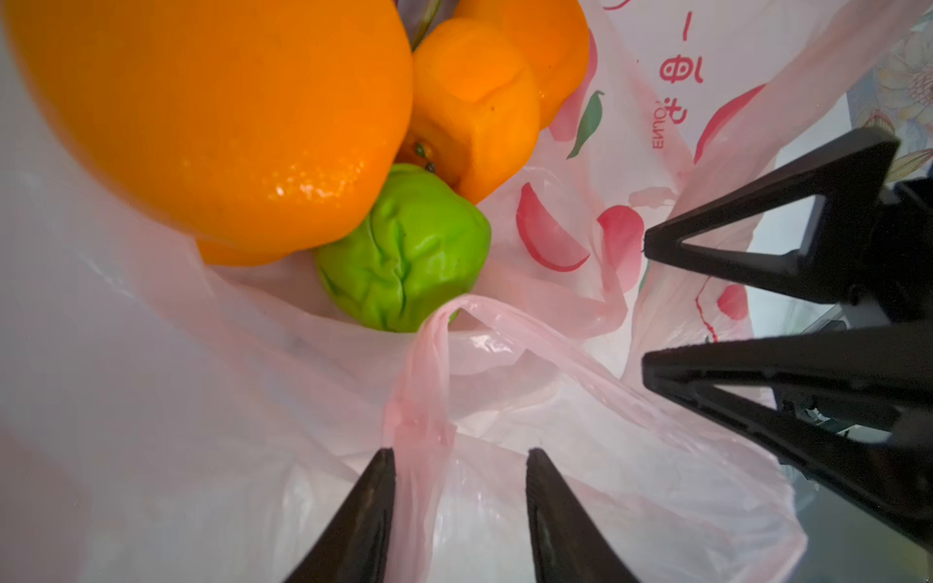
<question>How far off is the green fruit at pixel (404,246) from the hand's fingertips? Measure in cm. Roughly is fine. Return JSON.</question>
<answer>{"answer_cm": 7}</answer>
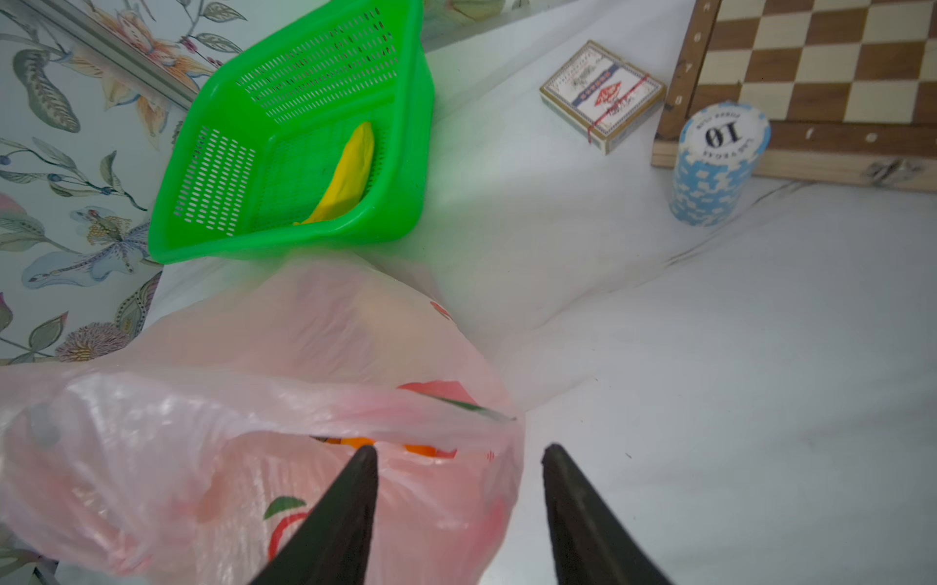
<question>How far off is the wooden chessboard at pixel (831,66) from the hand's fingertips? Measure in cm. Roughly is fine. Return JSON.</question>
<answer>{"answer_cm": 30}</answer>
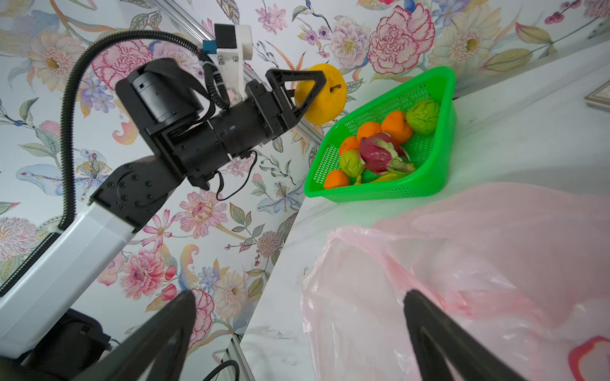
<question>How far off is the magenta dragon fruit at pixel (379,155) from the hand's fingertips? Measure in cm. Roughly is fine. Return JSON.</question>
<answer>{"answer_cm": 42}</answer>
